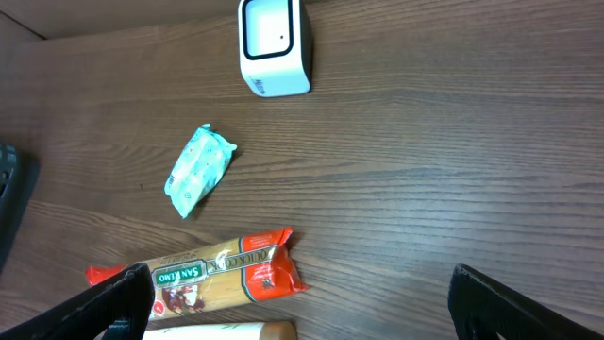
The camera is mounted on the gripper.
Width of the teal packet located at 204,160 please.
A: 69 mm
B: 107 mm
A
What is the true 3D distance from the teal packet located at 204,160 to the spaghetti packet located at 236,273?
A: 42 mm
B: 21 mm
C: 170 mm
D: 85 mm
C
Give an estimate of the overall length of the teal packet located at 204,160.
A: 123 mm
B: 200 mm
A
